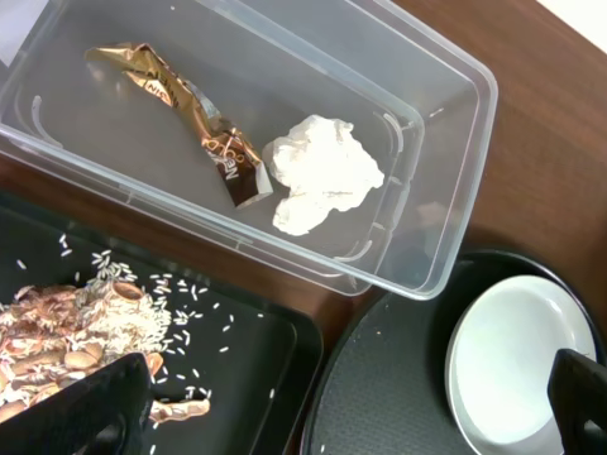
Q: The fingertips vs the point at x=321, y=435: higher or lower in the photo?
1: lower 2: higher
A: 2
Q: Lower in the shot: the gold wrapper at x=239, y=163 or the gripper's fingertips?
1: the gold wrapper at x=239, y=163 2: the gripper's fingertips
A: 2
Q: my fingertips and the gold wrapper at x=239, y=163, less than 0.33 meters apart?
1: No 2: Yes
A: 2
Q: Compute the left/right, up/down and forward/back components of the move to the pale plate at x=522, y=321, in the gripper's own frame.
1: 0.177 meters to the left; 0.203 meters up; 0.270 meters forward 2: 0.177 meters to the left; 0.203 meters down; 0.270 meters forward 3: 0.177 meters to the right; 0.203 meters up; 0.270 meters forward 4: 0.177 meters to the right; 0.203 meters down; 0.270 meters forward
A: 4
